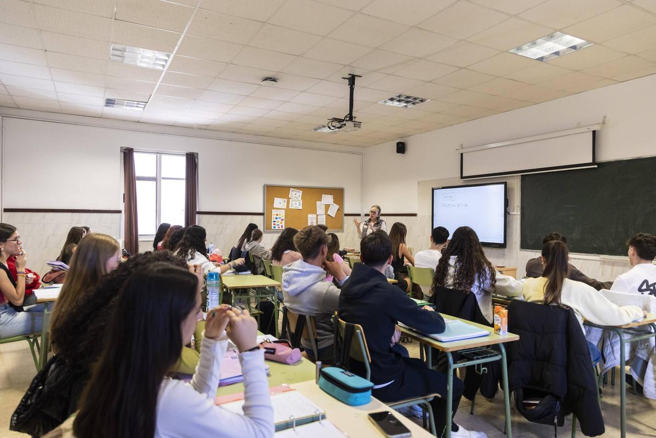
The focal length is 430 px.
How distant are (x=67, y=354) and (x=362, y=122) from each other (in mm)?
6502

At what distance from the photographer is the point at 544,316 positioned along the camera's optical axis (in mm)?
2443

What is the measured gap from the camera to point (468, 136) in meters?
7.16

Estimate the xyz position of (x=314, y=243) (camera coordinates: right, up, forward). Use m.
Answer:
(-0.08, -0.15, 2.69)

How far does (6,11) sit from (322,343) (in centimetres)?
375

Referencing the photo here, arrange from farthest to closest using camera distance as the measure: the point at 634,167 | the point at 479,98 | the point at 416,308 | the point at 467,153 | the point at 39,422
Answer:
the point at 467,153 > the point at 479,98 > the point at 634,167 > the point at 416,308 > the point at 39,422

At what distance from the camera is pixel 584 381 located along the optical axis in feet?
7.61

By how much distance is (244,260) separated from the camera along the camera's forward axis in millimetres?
5418

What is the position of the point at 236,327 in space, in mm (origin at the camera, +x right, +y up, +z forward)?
(-241, -285, 1120)

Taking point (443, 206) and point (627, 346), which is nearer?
point (627, 346)

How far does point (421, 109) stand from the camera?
6.45 meters

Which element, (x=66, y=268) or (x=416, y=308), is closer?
(x=416, y=308)

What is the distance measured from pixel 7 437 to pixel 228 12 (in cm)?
341

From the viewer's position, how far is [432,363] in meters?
2.72

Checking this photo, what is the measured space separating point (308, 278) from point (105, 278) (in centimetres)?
148

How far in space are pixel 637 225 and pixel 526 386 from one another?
3.56 m

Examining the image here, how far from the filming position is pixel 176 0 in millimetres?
3352

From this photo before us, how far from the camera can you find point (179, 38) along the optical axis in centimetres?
406

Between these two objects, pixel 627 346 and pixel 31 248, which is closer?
pixel 627 346

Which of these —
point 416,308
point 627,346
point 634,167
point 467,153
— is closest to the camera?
point 416,308

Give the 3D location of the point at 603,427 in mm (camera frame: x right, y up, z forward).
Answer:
(1481, -1117, 2287)

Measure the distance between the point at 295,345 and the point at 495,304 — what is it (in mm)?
1719

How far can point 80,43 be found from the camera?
4176 millimetres
